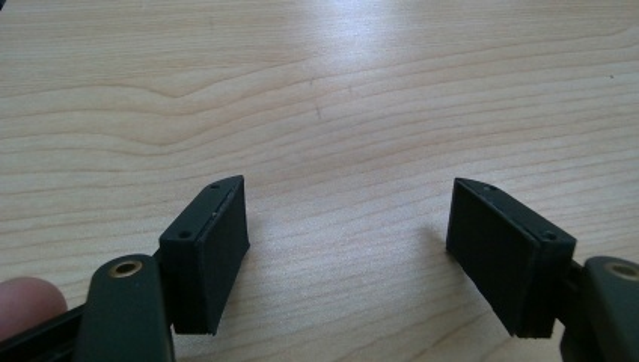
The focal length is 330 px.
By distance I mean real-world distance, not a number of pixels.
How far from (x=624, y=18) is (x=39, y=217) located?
0.903 ft

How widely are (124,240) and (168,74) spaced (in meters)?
0.077

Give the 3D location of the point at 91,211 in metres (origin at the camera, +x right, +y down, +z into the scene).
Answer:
(-0.078, 0.011, 0.111)

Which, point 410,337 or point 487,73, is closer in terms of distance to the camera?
point 410,337

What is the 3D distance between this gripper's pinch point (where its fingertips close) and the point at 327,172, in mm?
14

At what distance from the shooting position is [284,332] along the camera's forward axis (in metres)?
0.094

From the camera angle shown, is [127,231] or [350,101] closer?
[127,231]

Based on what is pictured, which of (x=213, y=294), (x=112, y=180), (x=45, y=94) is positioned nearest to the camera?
(x=213, y=294)

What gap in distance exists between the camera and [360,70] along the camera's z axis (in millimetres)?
146

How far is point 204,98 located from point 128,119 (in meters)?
0.031

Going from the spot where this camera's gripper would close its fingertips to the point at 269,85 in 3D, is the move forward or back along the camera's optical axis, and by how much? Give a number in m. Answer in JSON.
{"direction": "forward", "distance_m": 0.028}

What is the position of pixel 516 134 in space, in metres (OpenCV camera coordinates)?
(0.078, -0.018, 0.129)

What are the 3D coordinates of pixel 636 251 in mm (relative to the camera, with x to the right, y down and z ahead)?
(104, 23, 106)

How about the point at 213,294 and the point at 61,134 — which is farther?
the point at 61,134

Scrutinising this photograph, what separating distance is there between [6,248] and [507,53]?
0.696 ft

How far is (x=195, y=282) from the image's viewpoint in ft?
0.213

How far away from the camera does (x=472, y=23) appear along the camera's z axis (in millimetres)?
165

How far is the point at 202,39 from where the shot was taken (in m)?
0.156

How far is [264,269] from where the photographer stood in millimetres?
102

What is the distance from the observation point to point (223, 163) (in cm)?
12.1

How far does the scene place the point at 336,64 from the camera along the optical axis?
0.487 ft

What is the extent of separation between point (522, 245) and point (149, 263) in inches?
2.97

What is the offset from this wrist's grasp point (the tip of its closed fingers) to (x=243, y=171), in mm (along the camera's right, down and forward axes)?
(-37, -11, 6)

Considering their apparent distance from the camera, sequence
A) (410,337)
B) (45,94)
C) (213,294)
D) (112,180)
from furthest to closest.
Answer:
(45,94) > (112,180) > (410,337) > (213,294)

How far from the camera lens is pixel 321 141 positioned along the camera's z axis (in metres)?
0.127

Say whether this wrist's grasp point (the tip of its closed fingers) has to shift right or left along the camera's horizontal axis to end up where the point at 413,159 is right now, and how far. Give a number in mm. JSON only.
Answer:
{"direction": "right", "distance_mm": 26}

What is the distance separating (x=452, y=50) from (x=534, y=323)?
12.7cm
